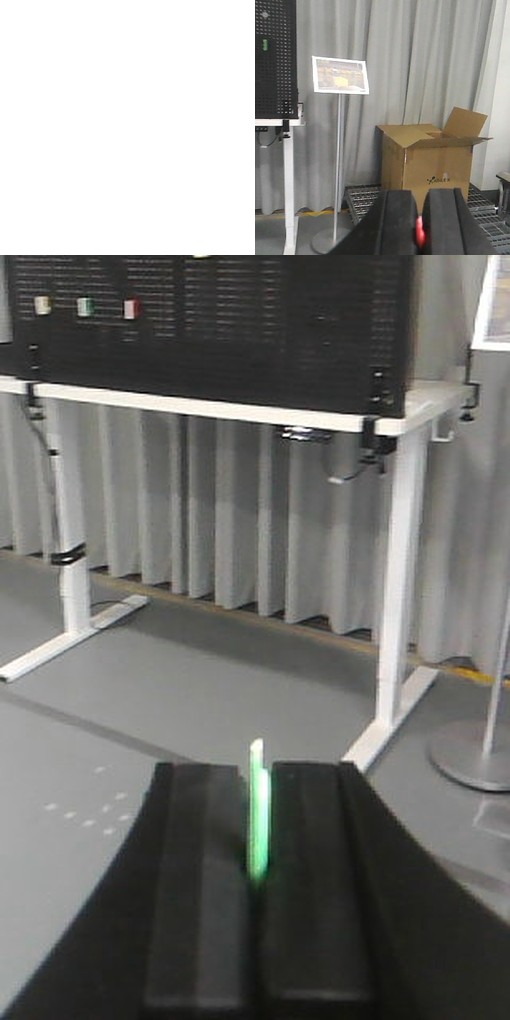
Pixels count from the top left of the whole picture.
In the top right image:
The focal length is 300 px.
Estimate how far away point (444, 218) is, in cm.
10.0
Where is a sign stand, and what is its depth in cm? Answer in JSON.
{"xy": [340, 74], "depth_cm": 163.7}
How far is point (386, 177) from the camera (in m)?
2.14
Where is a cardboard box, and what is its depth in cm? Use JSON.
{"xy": [427, 161], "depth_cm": 185.0}
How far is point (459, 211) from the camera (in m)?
0.10
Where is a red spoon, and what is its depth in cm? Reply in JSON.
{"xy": [419, 232], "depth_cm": 9.8}
